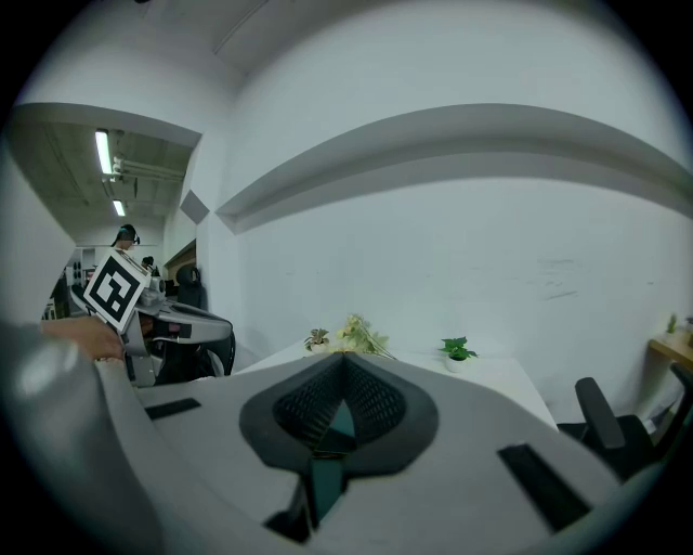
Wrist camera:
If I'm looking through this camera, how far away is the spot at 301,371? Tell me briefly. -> It's 8.1 cm away.
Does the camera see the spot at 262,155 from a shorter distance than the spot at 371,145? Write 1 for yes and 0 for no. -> 0
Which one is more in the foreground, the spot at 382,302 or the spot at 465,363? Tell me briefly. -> The spot at 465,363 is nearer.
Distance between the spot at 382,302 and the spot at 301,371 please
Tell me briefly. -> Approximately 49.5 cm.
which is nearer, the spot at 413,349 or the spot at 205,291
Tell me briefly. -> The spot at 413,349 is nearer the lens.
